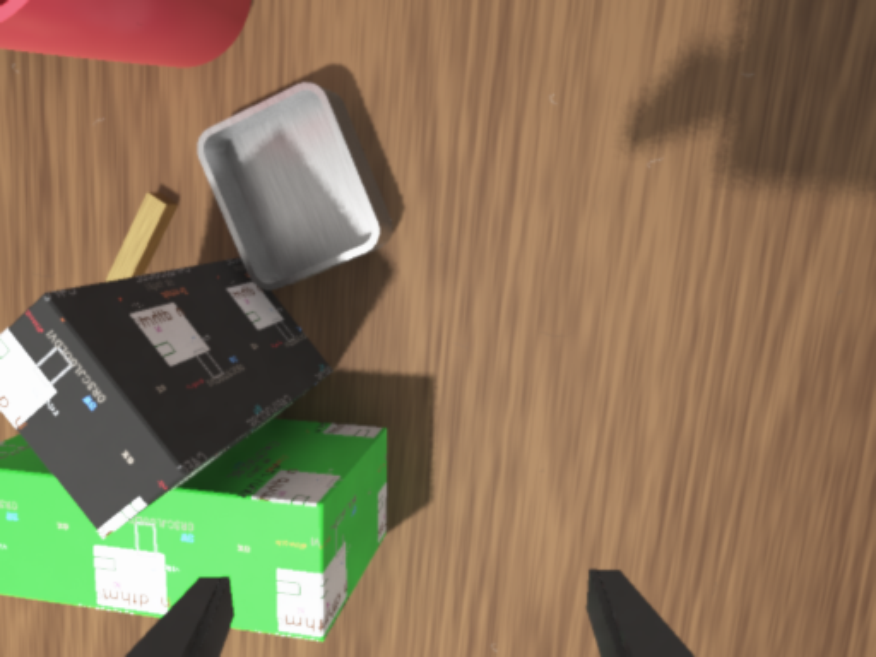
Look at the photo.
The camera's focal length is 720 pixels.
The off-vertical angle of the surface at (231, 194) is 1°.
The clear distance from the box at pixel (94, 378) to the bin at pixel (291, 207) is 0.5 cm.
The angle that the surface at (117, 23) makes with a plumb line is 6°.
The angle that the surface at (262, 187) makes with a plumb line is 90°.
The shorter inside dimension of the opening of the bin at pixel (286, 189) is 5.8 cm.
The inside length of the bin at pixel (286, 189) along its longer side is 6.9 cm.
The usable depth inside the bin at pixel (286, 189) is 2.0 cm.
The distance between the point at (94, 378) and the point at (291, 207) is 13.9 cm.
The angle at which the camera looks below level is 75°.
